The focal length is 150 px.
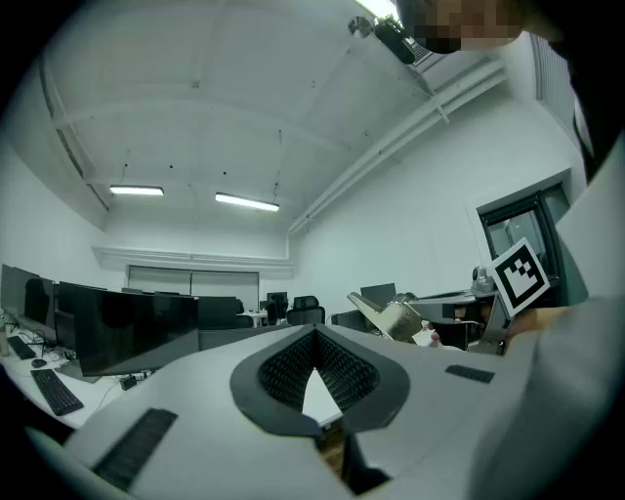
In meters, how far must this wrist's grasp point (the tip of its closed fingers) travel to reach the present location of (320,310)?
1.93

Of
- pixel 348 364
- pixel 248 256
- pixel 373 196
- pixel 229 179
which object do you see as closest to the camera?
pixel 348 364

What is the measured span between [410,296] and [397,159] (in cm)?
238.5

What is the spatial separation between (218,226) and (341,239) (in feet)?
9.91

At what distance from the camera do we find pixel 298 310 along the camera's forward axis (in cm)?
178.5

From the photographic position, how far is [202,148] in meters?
1.83

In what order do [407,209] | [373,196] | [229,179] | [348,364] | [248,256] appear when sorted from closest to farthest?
[348,364], [407,209], [373,196], [229,179], [248,256]

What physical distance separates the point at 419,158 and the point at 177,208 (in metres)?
5.04

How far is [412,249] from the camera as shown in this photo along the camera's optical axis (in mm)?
1623

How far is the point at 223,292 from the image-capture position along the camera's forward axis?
133.75 inches

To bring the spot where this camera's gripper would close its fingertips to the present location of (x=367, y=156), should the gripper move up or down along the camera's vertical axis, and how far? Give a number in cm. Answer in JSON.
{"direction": "up", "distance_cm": 130.7}

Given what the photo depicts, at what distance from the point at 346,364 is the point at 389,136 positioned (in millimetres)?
2211

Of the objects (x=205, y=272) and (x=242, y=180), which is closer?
(x=242, y=180)

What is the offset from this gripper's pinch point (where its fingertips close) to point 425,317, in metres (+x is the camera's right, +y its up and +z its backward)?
(0.151, -0.042, -0.055)

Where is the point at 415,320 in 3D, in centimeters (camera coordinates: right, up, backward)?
(15.1, -10.3, -17.6)

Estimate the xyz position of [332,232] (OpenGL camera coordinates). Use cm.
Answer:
(42.3, 34.7, -297.8)

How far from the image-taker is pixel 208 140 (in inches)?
67.59

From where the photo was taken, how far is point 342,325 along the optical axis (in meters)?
1.16

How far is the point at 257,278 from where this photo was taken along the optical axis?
12.980 ft

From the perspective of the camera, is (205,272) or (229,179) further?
(205,272)

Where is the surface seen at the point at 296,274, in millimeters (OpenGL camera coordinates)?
(-451, -732, -4215)

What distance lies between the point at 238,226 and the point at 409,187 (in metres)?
3.76

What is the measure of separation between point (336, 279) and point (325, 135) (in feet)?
8.26

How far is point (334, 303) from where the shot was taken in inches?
108.39

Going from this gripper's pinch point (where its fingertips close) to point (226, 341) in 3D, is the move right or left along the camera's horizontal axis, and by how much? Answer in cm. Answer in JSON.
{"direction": "left", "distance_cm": 52.7}

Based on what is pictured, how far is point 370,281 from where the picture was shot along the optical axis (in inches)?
83.59

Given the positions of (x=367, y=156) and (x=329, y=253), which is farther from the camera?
(x=329, y=253)
